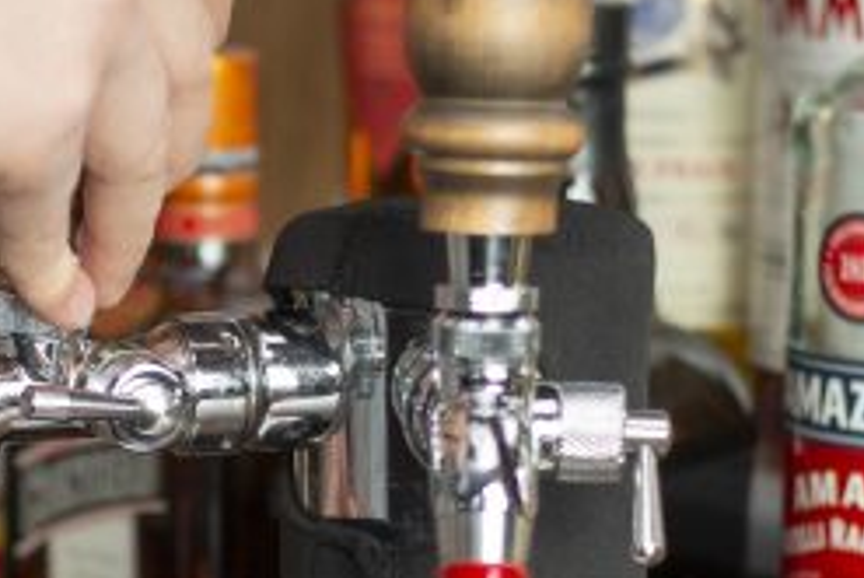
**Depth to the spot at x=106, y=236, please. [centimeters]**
110.9 cm

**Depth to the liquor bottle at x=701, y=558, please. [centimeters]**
136.9 cm

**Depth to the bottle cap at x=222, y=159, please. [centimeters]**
141.5 cm

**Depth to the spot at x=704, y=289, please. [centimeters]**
145.6 cm

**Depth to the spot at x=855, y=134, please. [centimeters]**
127.2 cm

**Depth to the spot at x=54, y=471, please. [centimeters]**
146.2 cm

